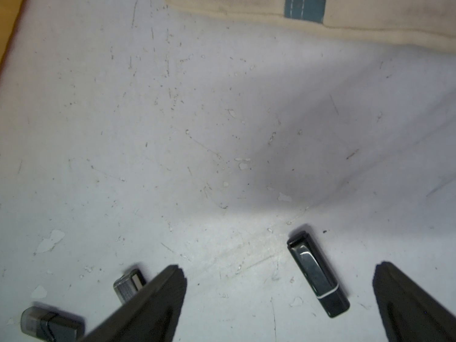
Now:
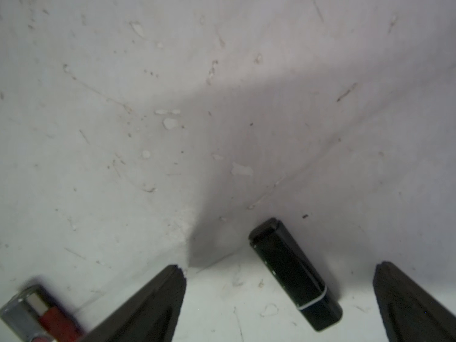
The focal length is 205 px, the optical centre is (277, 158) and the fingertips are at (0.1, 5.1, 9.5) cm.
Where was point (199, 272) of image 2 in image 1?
[249, 267]
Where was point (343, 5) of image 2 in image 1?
[350, 106]
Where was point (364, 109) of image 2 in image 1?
[363, 164]
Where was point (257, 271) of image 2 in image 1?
[290, 270]
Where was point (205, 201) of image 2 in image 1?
[259, 216]
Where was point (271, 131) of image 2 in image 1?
[304, 174]
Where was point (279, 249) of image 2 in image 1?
[306, 253]
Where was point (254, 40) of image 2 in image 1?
[298, 122]
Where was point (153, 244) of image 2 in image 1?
[221, 245]
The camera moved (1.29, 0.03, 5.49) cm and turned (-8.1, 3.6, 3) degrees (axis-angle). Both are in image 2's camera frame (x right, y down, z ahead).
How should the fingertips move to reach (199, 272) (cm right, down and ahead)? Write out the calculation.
In image 1: (249, 267)
Lens distortion: small
Without the rotation = (249, 267) rotated by (8.1, -3.6, -3) degrees = (243, 235)
Shift in x = 243 - 199 = 44 px
Pixels from centre = 243 - 277 = -34 px
Depth = (focal length × move right - pixels from centre × move ahead) / shift = (205 × 1.29 - (-34) × 5.49) / 44 = (264.45 - (-186.66)) / 44 = 451.11 / 44 = 10.3 cm
Right of the camera ≈ -3.9 cm
Down from the camera ≈ 5.4 cm
Offset = (right, down, depth) - fingertips = (-3.9, 5.4, 10.3) - (0.1, 5.1, 9.5) = (-4.0, 0.3, 0.8) cm
Between the fingers? maybe
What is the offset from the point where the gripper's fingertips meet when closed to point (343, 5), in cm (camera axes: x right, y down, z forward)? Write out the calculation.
In image 1: (350, 106)
Lens distortion: small
Without the rotation = (350, 106) rotated by (8.1, -3.6, -3) degrees = (335, 72)
Shift in y = 72 - 5 = 67 px
Pixels from centre = 72 - 158 = -86 px
Depth = (focal length × move down - pixels from centre × move ahead) / shift = (205 × 0.03 - (-86) × 5.49) / 67 = (6.15 - (-472.14)) / 67 = 478.29 / 67 = 7.1 cm
Right of the camera ≈ 2.3 cm
Down from the camera ≈ -5.0 cm
Offset = (right, down, depth) - fingertips = (2.3, -5.0, 7.1) - (0.1, 5.1, 9.5) = (2.2, -10.1, -2.4) cm
Between the fingers? no
